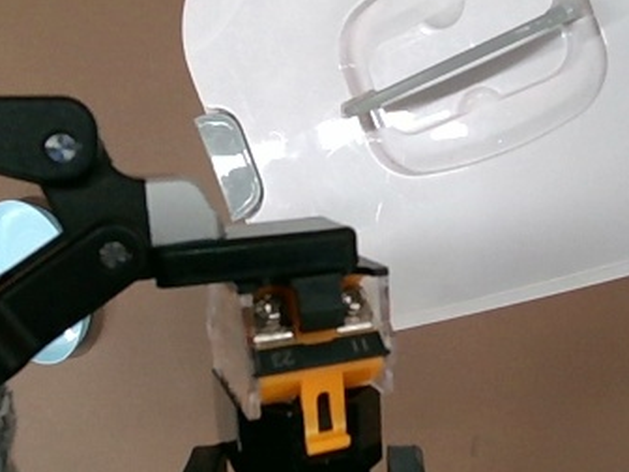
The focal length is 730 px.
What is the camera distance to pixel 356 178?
38.3 cm

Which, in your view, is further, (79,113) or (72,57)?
(72,57)

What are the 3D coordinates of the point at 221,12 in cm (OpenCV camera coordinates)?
(-5.1, -12.5, 40.5)

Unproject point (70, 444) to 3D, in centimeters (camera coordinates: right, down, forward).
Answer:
(-27.7, 23.8, 84.4)

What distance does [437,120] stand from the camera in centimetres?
35.0

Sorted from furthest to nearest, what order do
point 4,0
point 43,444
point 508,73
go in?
point 43,444
point 4,0
point 508,73

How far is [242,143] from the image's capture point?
16.32 inches

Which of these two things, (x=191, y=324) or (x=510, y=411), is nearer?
(x=510, y=411)

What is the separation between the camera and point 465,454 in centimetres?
55.9

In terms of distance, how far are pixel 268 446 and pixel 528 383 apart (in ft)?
1.411

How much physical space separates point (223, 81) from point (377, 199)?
0.377ft

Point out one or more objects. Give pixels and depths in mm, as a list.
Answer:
- tiny orange switch [313, 351]: 121 mm

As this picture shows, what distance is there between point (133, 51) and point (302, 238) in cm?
58.0

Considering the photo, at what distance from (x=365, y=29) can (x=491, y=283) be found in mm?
142

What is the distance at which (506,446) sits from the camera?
21.17 inches

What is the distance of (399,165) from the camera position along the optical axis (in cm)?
36.7

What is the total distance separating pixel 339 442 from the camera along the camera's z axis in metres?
0.124

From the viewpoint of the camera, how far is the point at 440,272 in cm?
37.0
